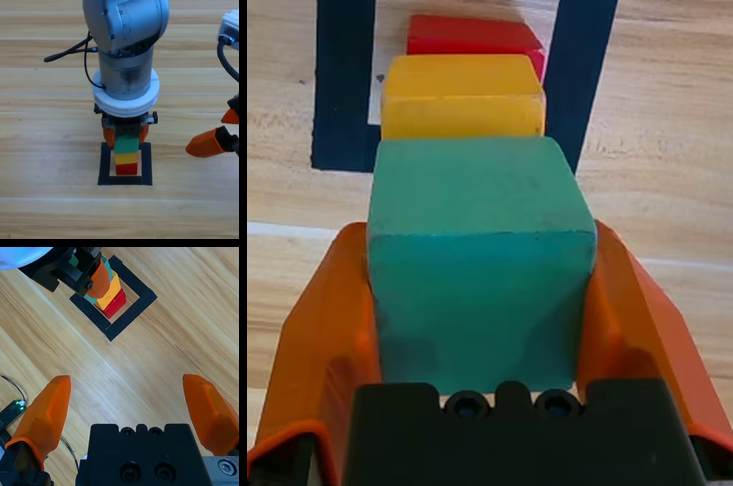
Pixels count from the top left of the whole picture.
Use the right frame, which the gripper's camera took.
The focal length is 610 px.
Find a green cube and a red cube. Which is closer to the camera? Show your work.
Green cube: at (472, 258), depth ≈ 11.1 cm
Red cube: at (472, 37), depth ≈ 18.6 cm
Compare the depths: 11.1 < 18.6
Answer: green cube
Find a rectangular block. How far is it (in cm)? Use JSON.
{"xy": [463, 99], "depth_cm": 13.7}
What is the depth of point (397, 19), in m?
0.209
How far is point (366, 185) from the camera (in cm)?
23.9
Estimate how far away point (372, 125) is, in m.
0.227
